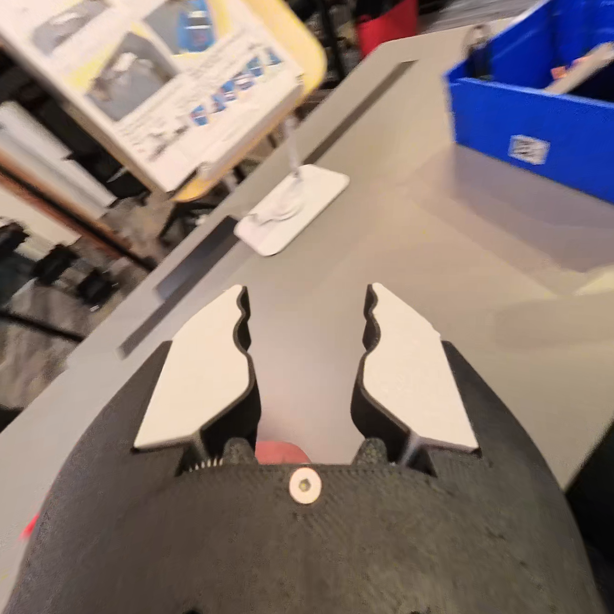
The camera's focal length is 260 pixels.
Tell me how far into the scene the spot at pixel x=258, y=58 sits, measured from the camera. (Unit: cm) 38.6
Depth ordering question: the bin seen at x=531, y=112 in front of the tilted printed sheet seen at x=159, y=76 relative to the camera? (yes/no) Yes
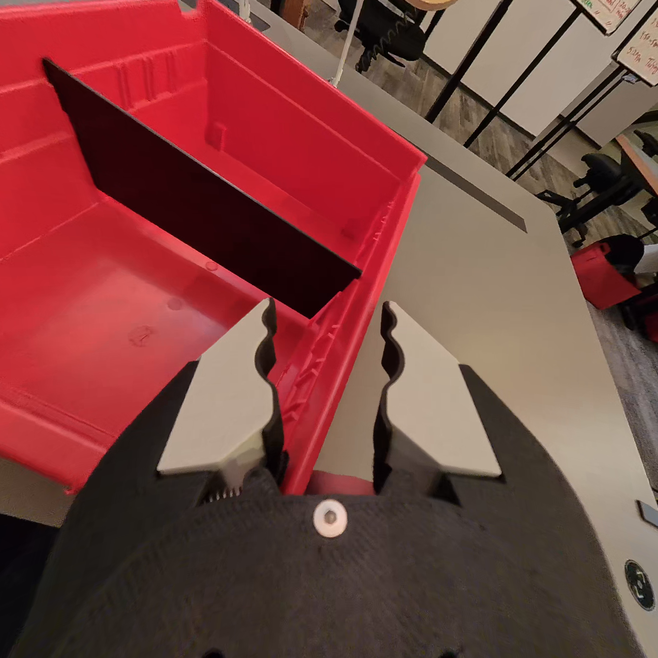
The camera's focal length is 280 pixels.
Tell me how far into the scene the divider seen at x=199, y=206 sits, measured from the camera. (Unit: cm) 17.2
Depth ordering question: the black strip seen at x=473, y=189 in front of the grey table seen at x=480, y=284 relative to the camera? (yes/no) No
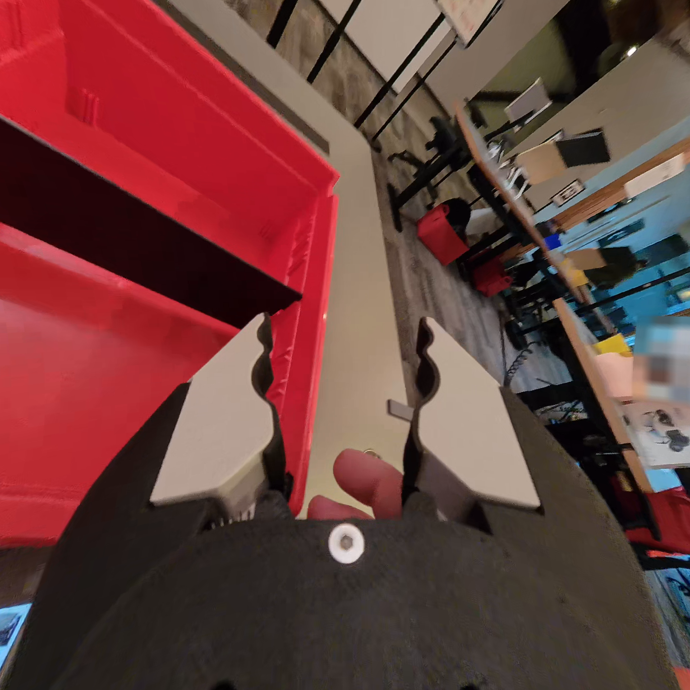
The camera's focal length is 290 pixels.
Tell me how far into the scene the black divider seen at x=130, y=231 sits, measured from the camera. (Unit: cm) 16.4
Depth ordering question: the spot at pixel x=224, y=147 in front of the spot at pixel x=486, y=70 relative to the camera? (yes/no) Yes
